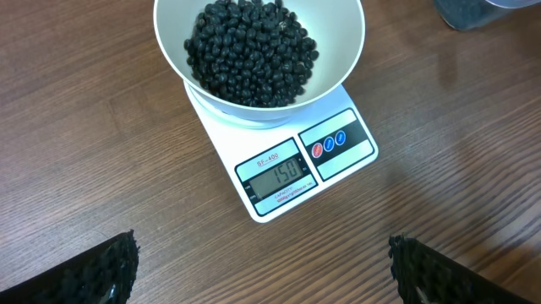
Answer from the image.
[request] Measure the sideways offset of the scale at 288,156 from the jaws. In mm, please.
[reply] Maybe 18mm right.
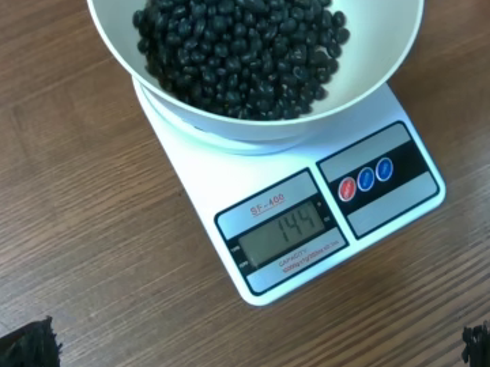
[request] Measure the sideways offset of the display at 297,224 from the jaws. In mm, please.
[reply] Maybe 15mm right.
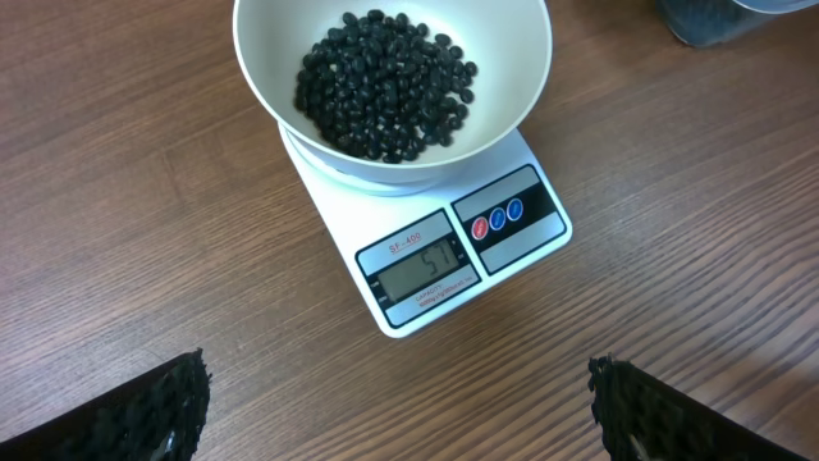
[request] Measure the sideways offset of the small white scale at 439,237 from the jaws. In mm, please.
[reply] Maybe 19mm right.
